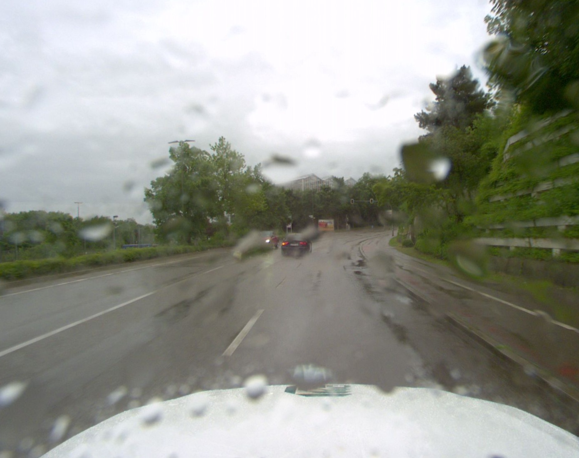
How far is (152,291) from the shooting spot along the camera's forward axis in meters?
10.3

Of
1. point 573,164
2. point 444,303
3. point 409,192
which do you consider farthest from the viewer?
point 409,192

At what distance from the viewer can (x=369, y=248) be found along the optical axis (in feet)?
100

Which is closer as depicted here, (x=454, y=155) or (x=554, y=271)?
(x=554, y=271)

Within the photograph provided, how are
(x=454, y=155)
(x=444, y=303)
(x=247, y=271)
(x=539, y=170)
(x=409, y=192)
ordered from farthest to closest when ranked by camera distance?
(x=454, y=155)
(x=409, y=192)
(x=247, y=271)
(x=539, y=170)
(x=444, y=303)

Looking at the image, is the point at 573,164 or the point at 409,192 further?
the point at 409,192

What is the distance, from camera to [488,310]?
6709 millimetres

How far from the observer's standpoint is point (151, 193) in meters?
32.6

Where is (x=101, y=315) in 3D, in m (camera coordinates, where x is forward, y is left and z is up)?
(7.57, 3.40, -1.55)

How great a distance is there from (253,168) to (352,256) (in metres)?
30.1

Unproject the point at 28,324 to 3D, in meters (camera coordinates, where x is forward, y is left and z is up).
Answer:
(6.97, 4.33, -1.57)

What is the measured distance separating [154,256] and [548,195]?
61.3 ft

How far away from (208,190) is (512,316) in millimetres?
29039

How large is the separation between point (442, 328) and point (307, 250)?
18156 millimetres

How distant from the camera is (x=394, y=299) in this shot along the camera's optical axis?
28.9 feet

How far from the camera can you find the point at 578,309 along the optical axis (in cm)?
674

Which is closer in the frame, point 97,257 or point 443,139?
point 97,257

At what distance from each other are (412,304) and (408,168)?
57.9ft

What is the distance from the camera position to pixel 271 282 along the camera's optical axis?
1189 cm

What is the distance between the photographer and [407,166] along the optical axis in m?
23.9

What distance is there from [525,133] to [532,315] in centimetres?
1073

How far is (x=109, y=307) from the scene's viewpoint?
8.21 metres

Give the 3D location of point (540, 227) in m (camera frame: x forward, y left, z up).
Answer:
(10.91, -7.07, 0.02)
